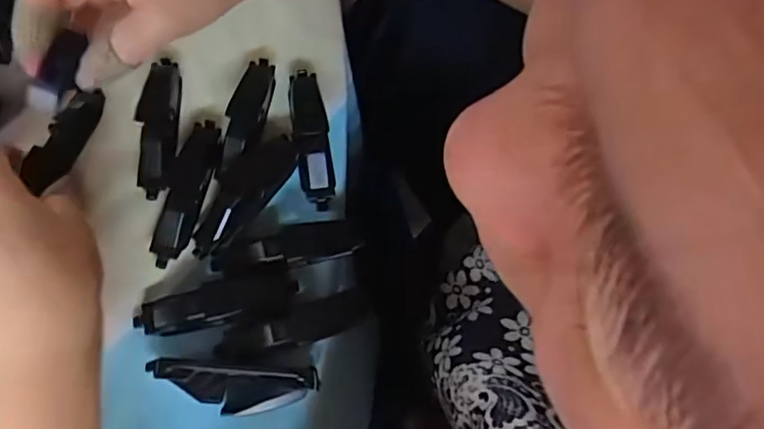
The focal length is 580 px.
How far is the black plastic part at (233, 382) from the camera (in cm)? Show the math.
Edges: (146, 370), (320, 381)
Real size ≈ 8.3 cm
Apparent size = sqrt((320 - 146)^2 + (381 - 370)^2) = 174 px
Distance = focal length * real size / apparent size = 580 * 8.3 / 174 = 27.7 cm
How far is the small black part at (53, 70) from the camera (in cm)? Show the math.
Edges: (80, 32), (40, 109)
Real size ≈ 4.2 cm
Apparent size = sqrt((80 - 40)^2 + (109 - 32)^2) = 87 px
Distance = focal length * real size / apparent size = 580 * 4.2 / 87 = 28.0 cm
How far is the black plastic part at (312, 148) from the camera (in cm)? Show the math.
Edges: (302, 68), (319, 211)
Real size ≈ 8.0 cm
Apparent size = sqrt((319 - 302)^2 + (211 - 68)^2) = 144 px
Distance = focal length * real size / apparent size = 580 * 8.0 / 144 = 32.2 cm
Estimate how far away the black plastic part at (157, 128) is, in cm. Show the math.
Edges: (162, 58), (150, 200)
Real size ≈ 7.9 cm
Apparent size = sqrt((162 - 150)^2 + (200 - 58)^2) = 143 px
Distance = focal length * real size / apparent size = 580 * 7.9 / 143 = 32.0 cm
